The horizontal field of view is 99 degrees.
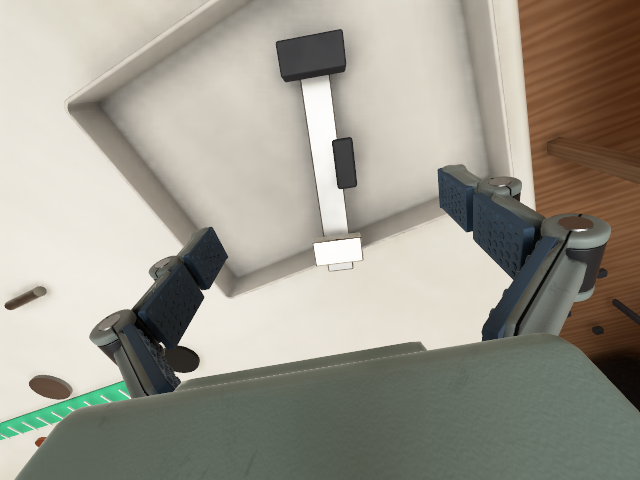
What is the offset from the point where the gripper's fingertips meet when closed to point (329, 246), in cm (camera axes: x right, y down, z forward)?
(0.8, 2.1, 11.9)

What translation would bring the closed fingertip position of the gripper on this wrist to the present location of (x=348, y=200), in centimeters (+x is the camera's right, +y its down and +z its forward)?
(3.3, -3.4, 16.9)

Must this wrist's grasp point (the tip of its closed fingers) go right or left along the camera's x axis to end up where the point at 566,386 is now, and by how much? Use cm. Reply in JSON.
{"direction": "right", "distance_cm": 2.9}

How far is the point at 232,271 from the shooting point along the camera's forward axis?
391 mm

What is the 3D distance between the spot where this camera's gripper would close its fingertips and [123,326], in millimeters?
112

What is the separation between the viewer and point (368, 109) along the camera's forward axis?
287 millimetres

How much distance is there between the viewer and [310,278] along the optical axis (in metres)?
0.406

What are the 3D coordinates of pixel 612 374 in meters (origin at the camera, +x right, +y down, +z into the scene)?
(1.600, 0.736, 1.500)

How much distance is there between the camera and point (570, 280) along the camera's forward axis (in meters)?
0.077

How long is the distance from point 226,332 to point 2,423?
62.3cm

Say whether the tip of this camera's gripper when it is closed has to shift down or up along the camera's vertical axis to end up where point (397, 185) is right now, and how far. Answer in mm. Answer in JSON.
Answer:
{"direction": "up", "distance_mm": 51}

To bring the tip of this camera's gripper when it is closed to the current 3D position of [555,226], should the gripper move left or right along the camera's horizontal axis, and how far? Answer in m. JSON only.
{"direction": "right", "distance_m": 0.072}

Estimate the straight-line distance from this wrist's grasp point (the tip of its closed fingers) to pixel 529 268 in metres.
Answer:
0.112

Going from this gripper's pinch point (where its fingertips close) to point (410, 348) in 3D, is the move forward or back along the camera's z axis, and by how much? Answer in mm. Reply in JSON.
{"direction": "back", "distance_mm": 118}

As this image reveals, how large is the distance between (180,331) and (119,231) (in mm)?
320

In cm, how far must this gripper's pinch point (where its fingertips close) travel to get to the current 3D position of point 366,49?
19.5

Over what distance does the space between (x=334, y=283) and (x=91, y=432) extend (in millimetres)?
369

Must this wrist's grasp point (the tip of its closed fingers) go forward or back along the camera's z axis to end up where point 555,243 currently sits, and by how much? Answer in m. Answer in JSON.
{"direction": "back", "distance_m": 0.087}

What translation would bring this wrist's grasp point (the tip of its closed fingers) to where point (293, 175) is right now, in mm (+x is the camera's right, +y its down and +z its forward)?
(-33, -61, 153)

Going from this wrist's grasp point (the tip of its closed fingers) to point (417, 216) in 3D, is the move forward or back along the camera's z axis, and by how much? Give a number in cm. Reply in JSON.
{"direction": "forward", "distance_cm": 14.8}
